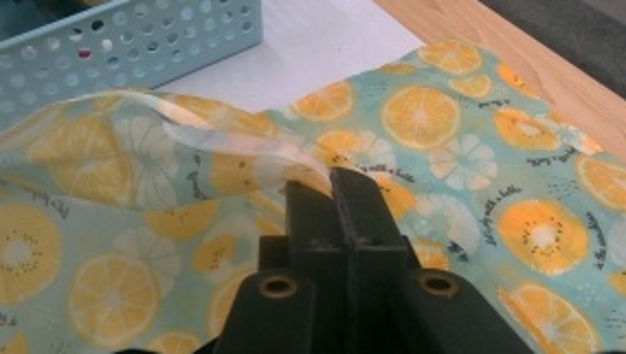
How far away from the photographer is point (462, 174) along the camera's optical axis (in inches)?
12.05

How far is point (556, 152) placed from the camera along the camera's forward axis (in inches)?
12.19

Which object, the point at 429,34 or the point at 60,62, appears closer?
the point at 60,62

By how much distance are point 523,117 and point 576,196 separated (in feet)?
0.229

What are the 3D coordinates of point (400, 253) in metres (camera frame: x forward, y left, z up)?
(0.081, -0.015, -0.013)

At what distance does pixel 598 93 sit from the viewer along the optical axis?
0.379 metres

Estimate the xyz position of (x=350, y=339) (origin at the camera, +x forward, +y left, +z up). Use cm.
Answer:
(8.3, -0.6, -2.8)

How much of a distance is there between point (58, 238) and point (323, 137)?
0.174 metres

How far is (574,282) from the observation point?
0.868 feet

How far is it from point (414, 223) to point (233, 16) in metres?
0.199

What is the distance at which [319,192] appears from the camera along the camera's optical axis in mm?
115

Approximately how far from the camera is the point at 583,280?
0.870ft

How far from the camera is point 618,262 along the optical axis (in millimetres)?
269

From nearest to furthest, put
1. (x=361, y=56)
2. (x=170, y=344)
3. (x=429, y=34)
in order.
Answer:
(x=170, y=344) → (x=361, y=56) → (x=429, y=34)

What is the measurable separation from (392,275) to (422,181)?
232 millimetres

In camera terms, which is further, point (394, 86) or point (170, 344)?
point (394, 86)

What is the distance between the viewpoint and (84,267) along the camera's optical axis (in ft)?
0.803

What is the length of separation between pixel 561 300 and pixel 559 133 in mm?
121

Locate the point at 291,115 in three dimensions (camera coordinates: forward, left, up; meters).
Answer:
(0.338, 0.016, 0.043)

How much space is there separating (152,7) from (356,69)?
15.6 cm

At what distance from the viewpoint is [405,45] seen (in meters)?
0.388

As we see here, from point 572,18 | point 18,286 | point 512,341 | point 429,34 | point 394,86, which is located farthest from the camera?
point 572,18
